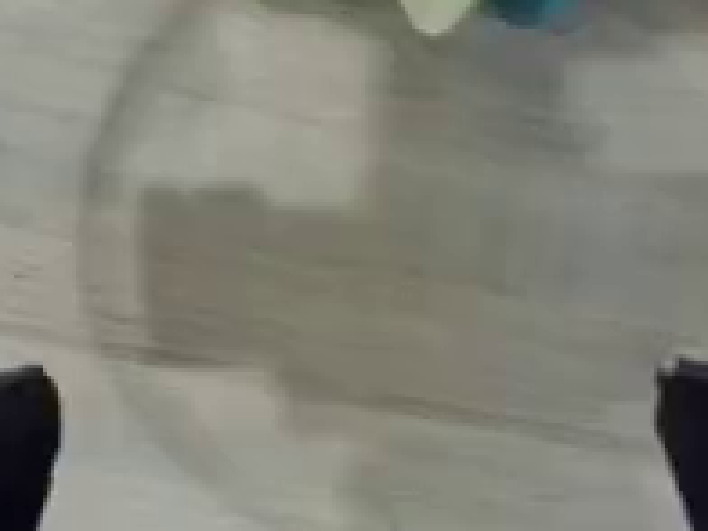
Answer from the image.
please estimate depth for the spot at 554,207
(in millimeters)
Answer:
Looks like 451 mm.
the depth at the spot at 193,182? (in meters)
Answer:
Maybe 0.437 m.
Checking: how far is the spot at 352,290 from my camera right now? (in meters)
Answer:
I'd say 0.448 m.
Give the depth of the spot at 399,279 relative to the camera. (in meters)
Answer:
About 0.449 m.
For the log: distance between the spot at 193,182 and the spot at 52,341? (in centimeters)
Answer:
Straight line: 7.1 cm.
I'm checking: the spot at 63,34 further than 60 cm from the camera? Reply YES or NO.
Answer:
NO
